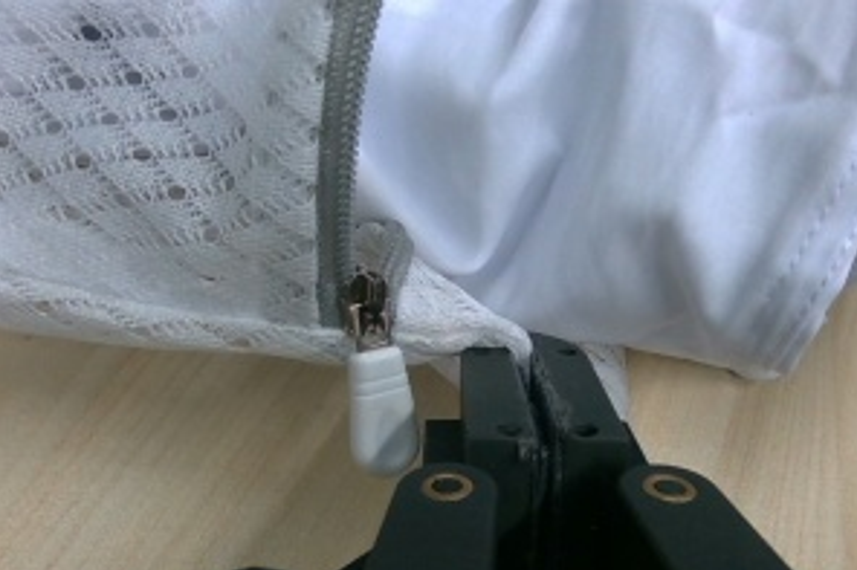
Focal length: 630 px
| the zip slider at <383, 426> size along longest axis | 0.029m. |
